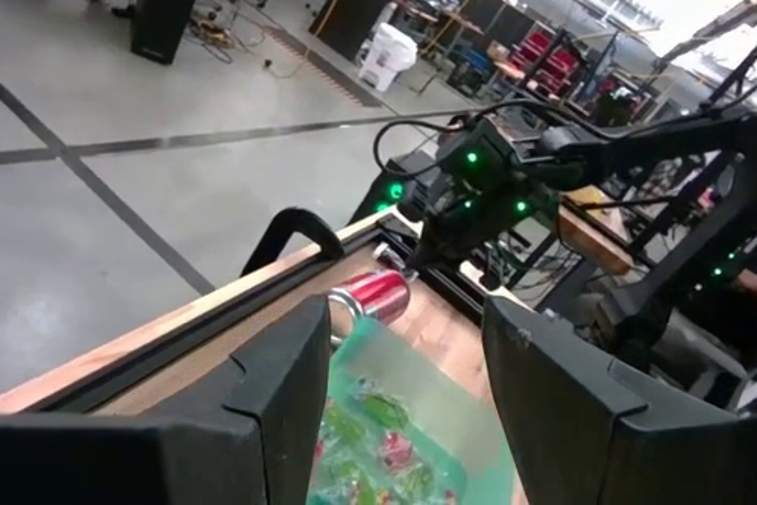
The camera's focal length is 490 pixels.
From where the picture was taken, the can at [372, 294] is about 55.1 cm away.
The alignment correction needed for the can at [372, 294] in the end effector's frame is 0.6 cm to the left and 19.4 cm down.
